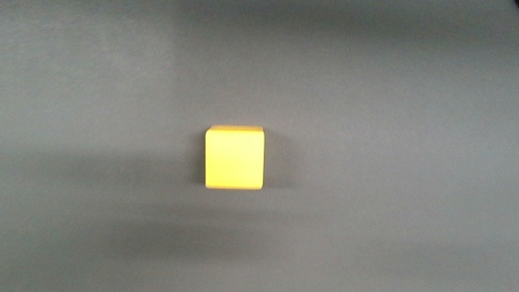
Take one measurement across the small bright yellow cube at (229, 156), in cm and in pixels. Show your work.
Actual span ≈ 4.8 cm
Edge pixels: (206, 156), (263, 158)
Span in the image = √((263 - 206)² + (158 - 156)²) = 57 px
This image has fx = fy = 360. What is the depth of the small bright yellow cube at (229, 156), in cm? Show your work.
Depth = focal length × actual span / span in the image = 360 × 4.8 / 57 = 30.3 cm
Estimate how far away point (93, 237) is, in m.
0.369
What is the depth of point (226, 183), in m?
0.308
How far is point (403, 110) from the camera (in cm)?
34.5
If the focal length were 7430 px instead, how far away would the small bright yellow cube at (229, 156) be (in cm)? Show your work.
Depth = focal length × actual span / span in the image = 7430 × 4.8 / 57 = 625.7 cm
